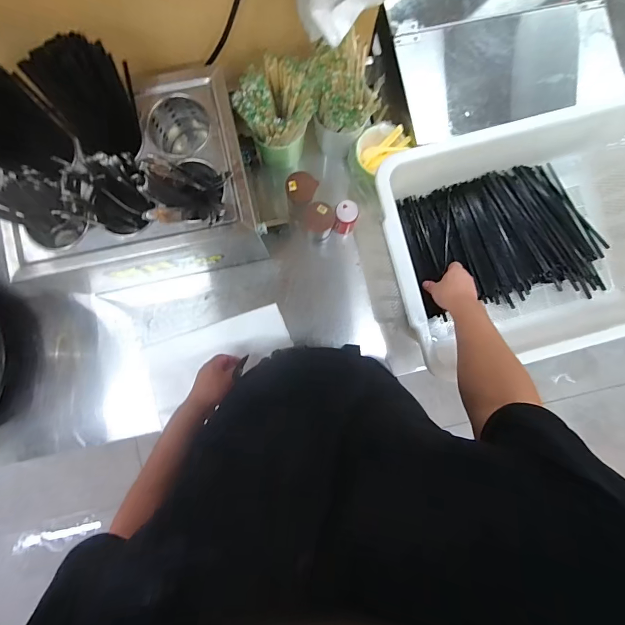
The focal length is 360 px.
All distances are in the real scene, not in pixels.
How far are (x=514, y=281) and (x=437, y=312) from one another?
18.9 centimetres

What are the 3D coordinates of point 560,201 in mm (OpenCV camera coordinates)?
(549, -246, 797)

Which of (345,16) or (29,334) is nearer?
(345,16)

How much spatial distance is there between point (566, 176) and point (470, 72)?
0.32m

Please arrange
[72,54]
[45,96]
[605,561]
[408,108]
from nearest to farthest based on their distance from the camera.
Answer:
[605,561], [72,54], [45,96], [408,108]

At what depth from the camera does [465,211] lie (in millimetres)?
782

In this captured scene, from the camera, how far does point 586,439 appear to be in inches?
62.01

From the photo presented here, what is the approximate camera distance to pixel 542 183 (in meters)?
0.80

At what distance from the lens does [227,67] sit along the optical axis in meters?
0.66

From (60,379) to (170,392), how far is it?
36.2 centimetres

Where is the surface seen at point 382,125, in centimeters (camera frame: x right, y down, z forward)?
(14.4, -38.7, 74.8)

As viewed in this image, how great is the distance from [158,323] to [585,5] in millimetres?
1103

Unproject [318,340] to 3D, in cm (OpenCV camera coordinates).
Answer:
(1.4, 6.2, 80.0)

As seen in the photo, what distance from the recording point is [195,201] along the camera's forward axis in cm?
64.3

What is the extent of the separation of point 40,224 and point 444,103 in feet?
2.56

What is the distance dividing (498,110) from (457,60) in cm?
13.2

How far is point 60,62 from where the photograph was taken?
49.3cm

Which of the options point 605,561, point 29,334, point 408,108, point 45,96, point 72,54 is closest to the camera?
point 605,561

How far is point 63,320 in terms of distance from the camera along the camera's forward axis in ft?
3.00

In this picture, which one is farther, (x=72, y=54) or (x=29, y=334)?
(x=29, y=334)

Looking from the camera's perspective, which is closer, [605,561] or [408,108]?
[605,561]

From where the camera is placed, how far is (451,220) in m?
0.77

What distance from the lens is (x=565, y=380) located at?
1.59 metres
